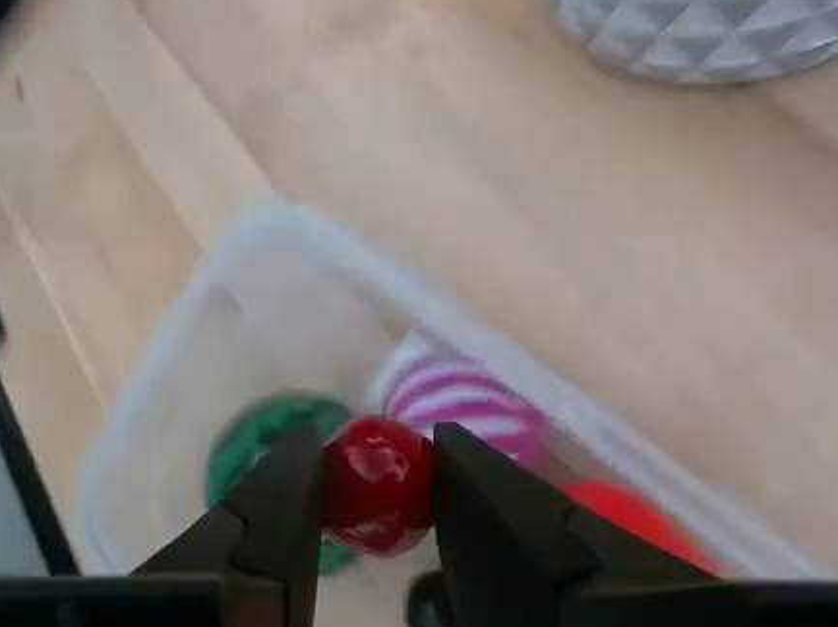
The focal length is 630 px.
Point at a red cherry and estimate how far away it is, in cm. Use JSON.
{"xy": [378, 459], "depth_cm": 10.0}
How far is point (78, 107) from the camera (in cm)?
36.7
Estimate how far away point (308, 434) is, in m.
0.100
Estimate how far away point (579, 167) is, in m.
0.213
